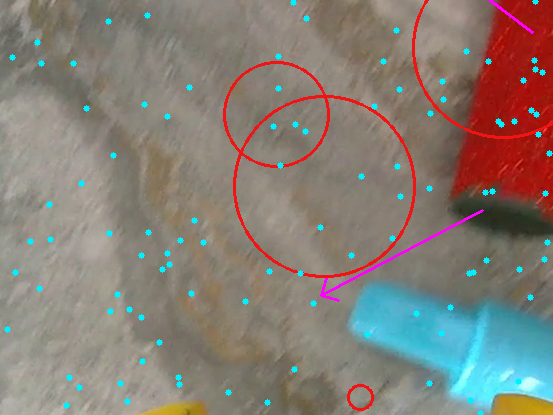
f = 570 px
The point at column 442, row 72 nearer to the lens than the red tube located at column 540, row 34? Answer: no
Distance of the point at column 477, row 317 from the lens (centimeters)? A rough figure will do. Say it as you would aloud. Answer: seventeen centimetres
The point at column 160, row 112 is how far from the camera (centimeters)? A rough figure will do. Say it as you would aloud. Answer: twenty-two centimetres
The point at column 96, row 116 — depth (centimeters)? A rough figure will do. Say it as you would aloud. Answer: twenty-two centimetres
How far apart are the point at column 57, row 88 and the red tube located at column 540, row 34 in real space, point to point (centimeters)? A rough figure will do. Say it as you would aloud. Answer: seventeen centimetres
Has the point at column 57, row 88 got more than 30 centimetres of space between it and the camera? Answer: no
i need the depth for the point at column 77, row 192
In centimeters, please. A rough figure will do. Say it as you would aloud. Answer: twenty-one centimetres
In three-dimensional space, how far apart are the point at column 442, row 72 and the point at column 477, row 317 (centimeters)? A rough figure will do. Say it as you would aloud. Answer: ten centimetres
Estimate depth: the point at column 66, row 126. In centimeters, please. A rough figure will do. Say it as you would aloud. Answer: twenty-two centimetres
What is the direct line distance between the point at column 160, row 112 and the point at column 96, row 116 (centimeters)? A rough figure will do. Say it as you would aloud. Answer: two centimetres
